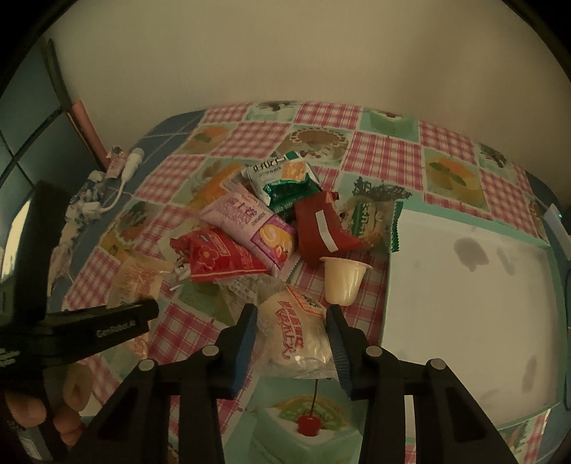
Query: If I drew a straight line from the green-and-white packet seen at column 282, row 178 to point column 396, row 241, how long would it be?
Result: approx. 0.13m
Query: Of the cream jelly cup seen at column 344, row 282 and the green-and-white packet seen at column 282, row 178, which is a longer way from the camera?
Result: the green-and-white packet
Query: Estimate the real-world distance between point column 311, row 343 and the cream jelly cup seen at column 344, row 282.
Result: approx. 0.08m
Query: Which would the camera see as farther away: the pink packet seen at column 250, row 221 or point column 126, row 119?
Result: point column 126, row 119
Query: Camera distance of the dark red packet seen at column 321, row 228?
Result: approx. 0.19m
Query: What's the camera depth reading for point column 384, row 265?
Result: approx. 0.21m
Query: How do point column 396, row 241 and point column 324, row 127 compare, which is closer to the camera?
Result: point column 396, row 241
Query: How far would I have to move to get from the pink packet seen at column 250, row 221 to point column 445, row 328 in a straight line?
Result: approx. 0.21m
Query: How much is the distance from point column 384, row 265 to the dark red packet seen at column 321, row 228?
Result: approx. 0.08m
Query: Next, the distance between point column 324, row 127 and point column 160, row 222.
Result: approx. 0.33m
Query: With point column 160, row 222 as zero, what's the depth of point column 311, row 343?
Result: approx. -0.19m
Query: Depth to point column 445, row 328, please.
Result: approx. 0.16m
